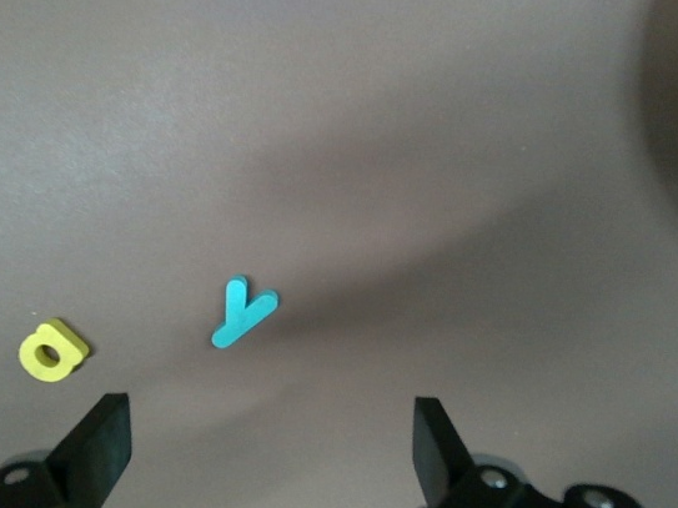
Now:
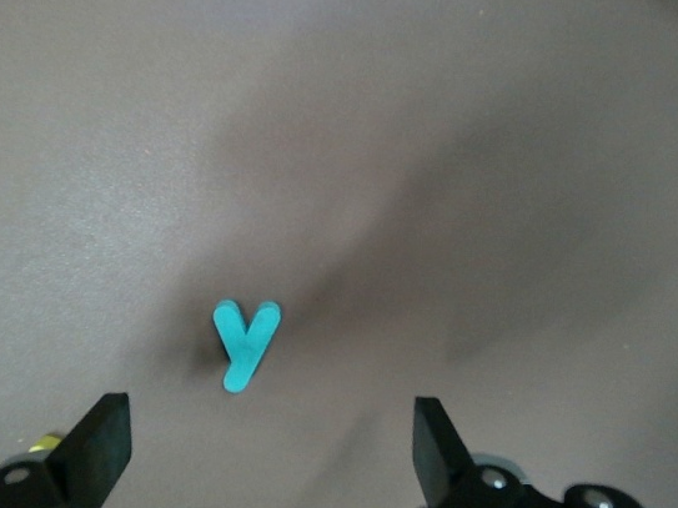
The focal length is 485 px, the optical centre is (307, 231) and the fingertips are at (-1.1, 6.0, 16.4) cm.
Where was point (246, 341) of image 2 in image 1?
[243, 313]
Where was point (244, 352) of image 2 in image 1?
[238, 320]
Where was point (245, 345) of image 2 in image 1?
[241, 315]
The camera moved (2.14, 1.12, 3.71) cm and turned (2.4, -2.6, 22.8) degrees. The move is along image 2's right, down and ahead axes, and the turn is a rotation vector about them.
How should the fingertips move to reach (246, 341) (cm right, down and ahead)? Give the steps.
Match in image 1: (243, 313)
Lens distortion: small
Corrected for the turn = (243, 313) rotated by (-2.4, 2.6, -22.8) degrees = (305, 347)
Shift in x = 305 - 246 = 59 px
Pixels from centre = 305 - 307 = -2 px
Depth = (focal length * move right - pixels from centre * move ahead) / shift = (485 * 2.14 - (-2) * 3.71) / 59 = (1037.9 - (-7.42)) / 59 = 1045.32 / 59 = 17.7 cm
Right of the camera = (x - centre x) * depth / focal length = (246 - 307) * 17.7 / 485 = -2.2 cm
Down from the camera = (y - centre y) * depth / focal length = (341 - 231) * 17.7 / 485 = 4.0 cm
From the fingertips = (right, down, depth) - fingertips = (-2.2, 4.0, 17.7) - (-1.1, 6.0, 16.4) = (-1.1, -2.0, 1.3) cm
Between the fingers? no
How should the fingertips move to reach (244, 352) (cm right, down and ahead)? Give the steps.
Match in image 1: (238, 320)
Lens distortion: small
Corrected for the turn = (238, 320) rotated by (-2.4, 2.6, -22.8) degrees = (303, 356)
Shift in x = 303 - 244 = 59 px
Pixels from centre = 303 - 307 = -4 px
Depth = (focal length * move right - pixels from centre * move ahead) / shift = (485 * 2.14 - (-4) * 3.71) / 59 = (1037.9 - (-14.84)) / 59 = 1052.74 / 59 = 17.8 cm
Right of the camera = (x - centre x) * depth / focal length = (244 - 307) * 17.8 / 485 = -2.3 cm
Down from the camera = (y - centre y) * depth / focal length = (352 - 231) * 17.8 / 485 = 4.4 cm
From the fingertips = (right, down, depth) - fingertips = (-2.3, 4.4, 17.8) - (-1.1, 6.0, 16.4) = (-1.2, -1.6, 1.4) cm
Between the fingers? no
